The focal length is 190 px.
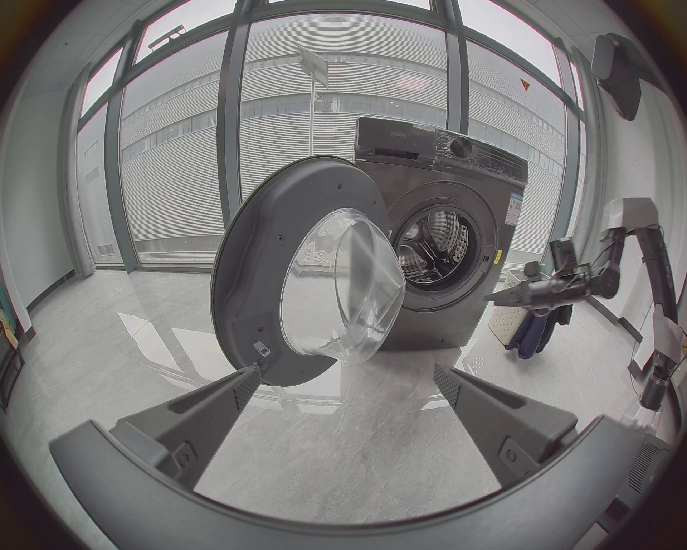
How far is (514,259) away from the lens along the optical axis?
1.437 metres

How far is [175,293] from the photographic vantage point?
1073 millimetres

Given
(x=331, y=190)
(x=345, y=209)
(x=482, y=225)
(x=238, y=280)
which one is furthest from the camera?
(x=482, y=225)

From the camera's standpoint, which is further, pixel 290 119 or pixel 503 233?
pixel 290 119

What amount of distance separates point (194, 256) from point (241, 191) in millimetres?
750

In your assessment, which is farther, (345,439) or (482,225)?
(482,225)

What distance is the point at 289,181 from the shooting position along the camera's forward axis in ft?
0.672

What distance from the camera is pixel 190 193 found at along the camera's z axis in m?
1.115

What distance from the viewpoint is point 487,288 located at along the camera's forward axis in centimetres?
61.5

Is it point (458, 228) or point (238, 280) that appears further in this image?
point (458, 228)

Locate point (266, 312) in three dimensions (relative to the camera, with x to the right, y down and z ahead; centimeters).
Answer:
(-10.0, 5.0, 23.1)

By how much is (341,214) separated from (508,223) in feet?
2.009

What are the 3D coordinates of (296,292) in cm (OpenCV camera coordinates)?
(-6.7, 2.5, 26.0)

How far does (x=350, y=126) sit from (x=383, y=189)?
2.830 feet

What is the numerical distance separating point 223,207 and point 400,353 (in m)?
1.351

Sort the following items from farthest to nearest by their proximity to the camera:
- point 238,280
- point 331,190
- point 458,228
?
point 458,228
point 331,190
point 238,280

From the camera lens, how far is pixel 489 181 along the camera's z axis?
43.7 cm

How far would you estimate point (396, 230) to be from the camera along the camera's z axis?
1.764 ft

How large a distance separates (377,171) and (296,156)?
88.1 cm

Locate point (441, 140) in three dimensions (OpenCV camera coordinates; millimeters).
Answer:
(268, -365, 401)

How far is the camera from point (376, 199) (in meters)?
0.374

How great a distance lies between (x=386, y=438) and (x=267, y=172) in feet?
4.965

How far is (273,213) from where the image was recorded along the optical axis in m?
0.197
